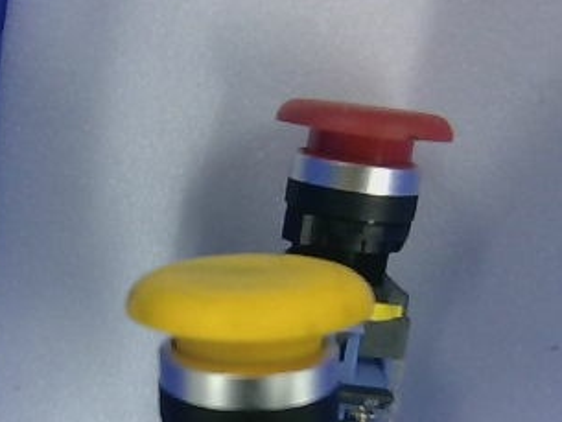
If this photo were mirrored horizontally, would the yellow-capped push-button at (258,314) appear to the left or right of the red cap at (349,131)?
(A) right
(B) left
A
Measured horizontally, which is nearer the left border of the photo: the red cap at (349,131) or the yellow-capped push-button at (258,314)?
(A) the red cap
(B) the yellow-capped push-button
B
